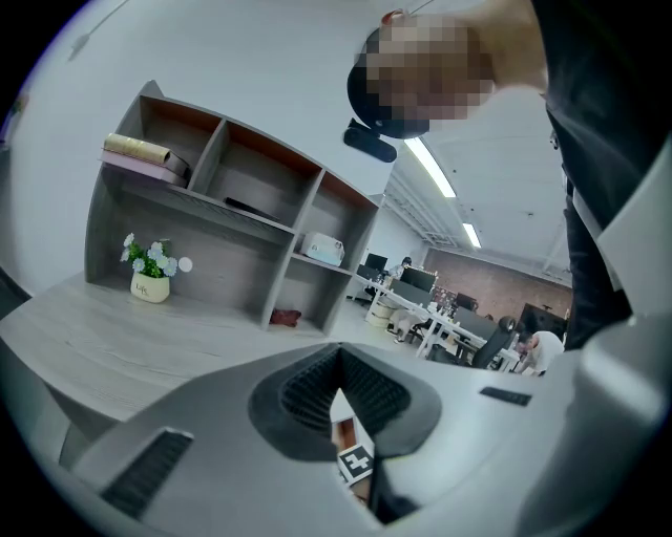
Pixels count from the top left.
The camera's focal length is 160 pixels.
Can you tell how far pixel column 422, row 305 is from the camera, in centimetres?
approx. 215.9 cm
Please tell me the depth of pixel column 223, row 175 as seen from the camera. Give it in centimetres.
approx. 38.2 cm
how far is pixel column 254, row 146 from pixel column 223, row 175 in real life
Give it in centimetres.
approx. 13.2 cm
